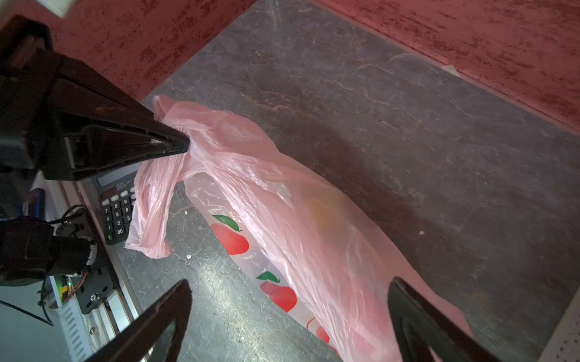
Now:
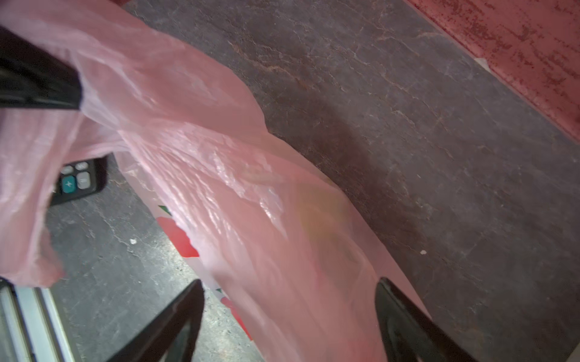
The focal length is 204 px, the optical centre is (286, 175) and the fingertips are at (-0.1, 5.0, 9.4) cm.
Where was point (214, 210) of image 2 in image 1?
[252, 196]
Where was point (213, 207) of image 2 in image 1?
[251, 195]
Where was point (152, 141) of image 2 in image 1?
[217, 164]
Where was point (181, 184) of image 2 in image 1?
[233, 184]
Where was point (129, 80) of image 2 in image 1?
[207, 135]
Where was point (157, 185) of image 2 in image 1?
[222, 187]
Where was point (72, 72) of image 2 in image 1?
[186, 136]
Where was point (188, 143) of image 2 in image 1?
[235, 163]
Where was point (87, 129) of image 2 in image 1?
[185, 163]
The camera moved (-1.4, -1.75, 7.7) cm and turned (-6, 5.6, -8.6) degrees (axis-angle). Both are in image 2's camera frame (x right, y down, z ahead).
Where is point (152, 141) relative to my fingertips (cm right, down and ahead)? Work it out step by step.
In image 1: (217, 164)
Lens distortion: small
With the camera's turn undone = (217, 164) rotated by (6, -5.6, 8.6) degrees = (197, 129)
Disparity in x = 197 − 152 = 45 px
Pixels from centre = 197 − 286 = -89 px
Depth = (focal length × move right − pixels from centre × move ahead) ÷ disparity = (204 × (-1.4) − (-89) × 7.7) ÷ 45 = (-285.6 − (-685.3)) ÷ 45 = 399.7 ÷ 45 = 8.9 cm
Right of the camera = (x − centre x) × depth ÷ focal length = (152 − 286) × 8.9 ÷ 204 = -5.8 cm
Down from the camera = (y − centre y) × depth ÷ focal length = (141 − 175) × 8.9 ÷ 204 = -1.5 cm
From the fingertips = (right, down, depth) − fingertips = (-5.8, -1.5, 8.9) − (-0.1, 5.0, 9.4) = (-5.7, -6.5, -0.5) cm
Would the fingertips close on that exact spot? no
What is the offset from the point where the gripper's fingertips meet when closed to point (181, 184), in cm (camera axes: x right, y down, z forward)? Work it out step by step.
In image 1: (233, 184)
Lens distortion: small
With the camera's turn undone = (233, 184) rotated by (6, -5.6, 8.6) degrees = (212, 153)
Disparity in x = 212 − 181 = 31 px
Pixels from centre = 212 − 286 = -74 px
Depth = (focal length × move right − pixels from centre × move ahead) ÷ disparity = (204 × (-1.4) − (-74) × 7.7) ÷ 31 = (-285.6 − (-569.8)) ÷ 31 = 284.2 ÷ 31 = 9.2 cm
Right of the camera = (x − centre x) × depth ÷ focal length = (181 − 286) × 9.2 ÷ 204 = -4.7 cm
Down from the camera = (y − centre y) × depth ÷ focal length = (184 − 175) × 9.2 ÷ 204 = 0.4 cm
From the fingertips = (right, down, depth) − fingertips = (-4.7, 0.4, 9.2) − (-0.1, 5.0, 9.4) = (-4.6, -4.6, -0.2) cm
Would the fingertips close on that exact spot? no
